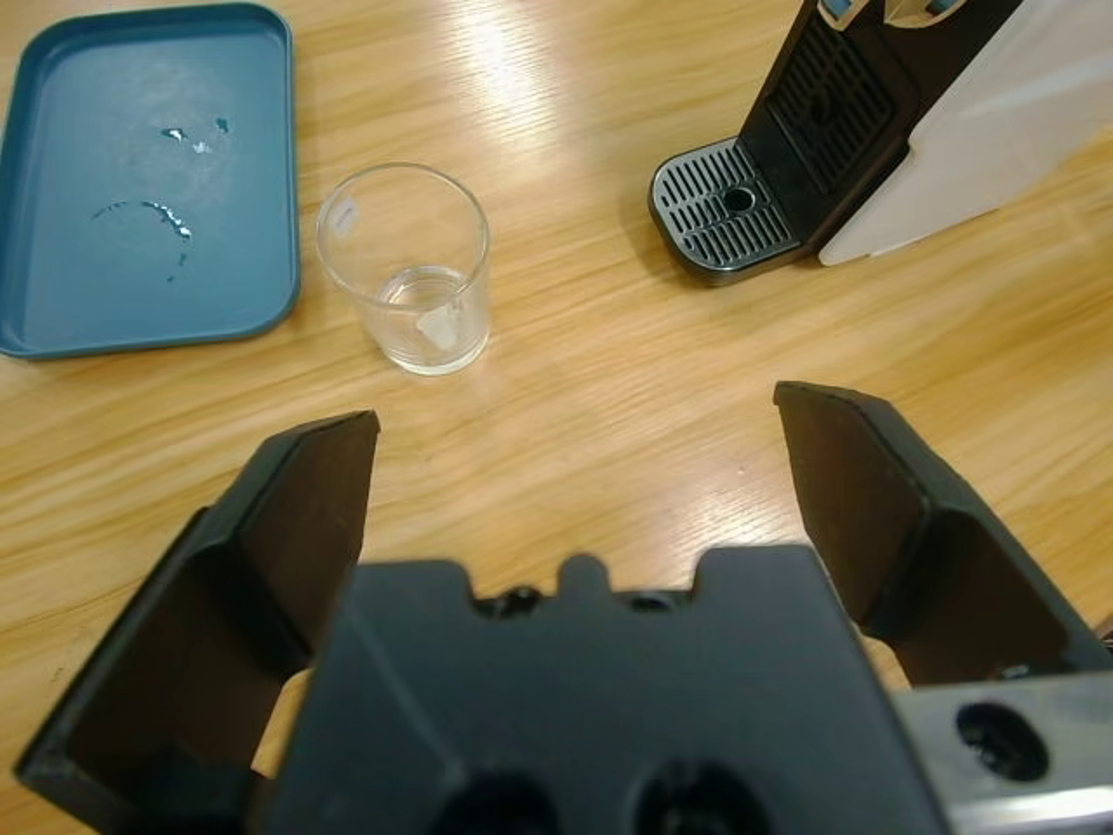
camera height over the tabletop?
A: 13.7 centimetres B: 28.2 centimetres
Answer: B
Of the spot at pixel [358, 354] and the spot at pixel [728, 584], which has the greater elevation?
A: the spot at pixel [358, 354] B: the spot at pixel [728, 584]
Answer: B
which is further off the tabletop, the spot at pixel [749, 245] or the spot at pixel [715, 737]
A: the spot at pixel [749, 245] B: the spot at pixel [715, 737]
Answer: B
